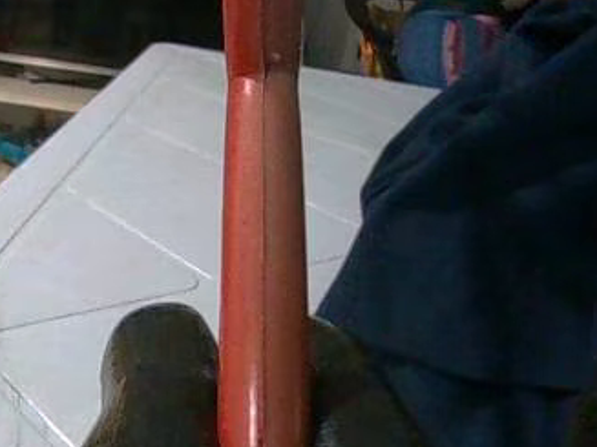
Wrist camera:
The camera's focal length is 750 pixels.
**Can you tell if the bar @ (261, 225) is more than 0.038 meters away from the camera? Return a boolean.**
true

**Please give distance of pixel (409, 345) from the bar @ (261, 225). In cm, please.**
Estimated: 19.1 centimeters.

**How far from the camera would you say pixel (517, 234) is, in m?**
It's roughly 0.270 meters from the lens.

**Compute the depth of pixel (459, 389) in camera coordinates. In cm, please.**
24.9 centimeters.

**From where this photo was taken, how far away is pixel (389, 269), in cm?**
Depth: 27.4 centimeters.

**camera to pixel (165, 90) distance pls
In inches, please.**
25.4 inches.

